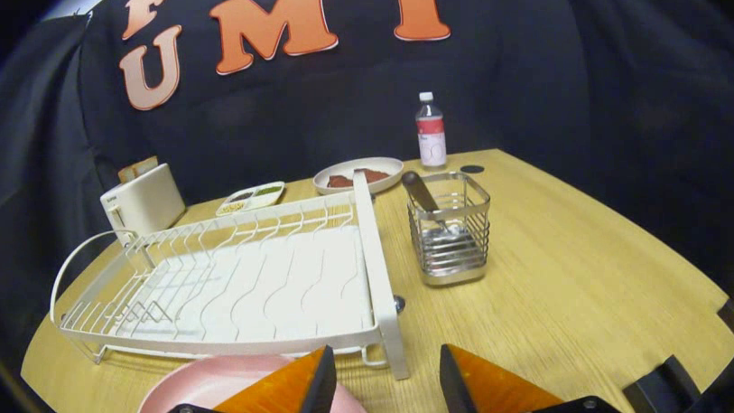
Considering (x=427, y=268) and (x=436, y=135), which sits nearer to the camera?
(x=427, y=268)

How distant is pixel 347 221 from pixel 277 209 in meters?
0.10

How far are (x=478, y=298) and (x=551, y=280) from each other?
80mm

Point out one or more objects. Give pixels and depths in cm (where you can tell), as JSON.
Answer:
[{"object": "dish rack", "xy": [238, 282], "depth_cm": 33.0}, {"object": "table", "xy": [572, 300], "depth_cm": 20.9}, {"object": "wire basket", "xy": [449, 238]}]

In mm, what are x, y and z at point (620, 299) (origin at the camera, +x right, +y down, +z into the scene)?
(241, 95, 189)

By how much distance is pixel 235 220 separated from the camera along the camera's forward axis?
0.38m

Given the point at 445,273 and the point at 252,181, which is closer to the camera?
the point at 445,273

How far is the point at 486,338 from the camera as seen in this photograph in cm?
19.9

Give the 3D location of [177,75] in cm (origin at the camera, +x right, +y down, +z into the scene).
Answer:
(-55.3, -45.1, 64.8)

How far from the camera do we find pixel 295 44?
64.0cm

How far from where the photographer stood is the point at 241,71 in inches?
26.12

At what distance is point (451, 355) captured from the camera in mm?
118

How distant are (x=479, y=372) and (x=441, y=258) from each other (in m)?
0.17

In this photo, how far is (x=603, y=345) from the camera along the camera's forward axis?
0.505ft

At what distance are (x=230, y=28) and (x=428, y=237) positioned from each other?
0.82 metres

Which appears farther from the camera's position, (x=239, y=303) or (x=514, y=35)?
(x=514, y=35)

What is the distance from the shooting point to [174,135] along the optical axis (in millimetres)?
726

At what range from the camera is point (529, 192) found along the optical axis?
0.44 m
